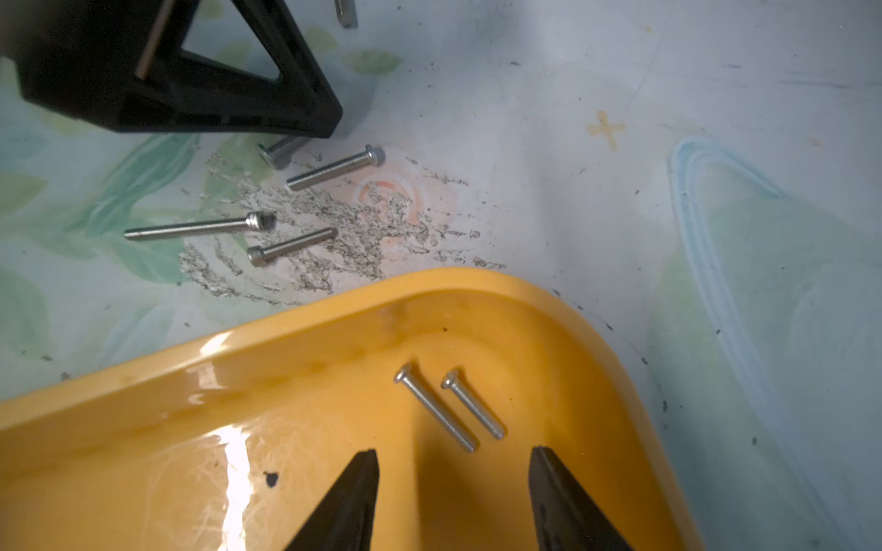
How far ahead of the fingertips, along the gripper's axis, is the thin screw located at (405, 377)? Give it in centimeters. 4.0
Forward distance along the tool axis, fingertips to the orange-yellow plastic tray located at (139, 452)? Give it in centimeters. 1.5
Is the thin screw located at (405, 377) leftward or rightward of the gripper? left
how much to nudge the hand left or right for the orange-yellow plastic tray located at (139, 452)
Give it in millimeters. left 118
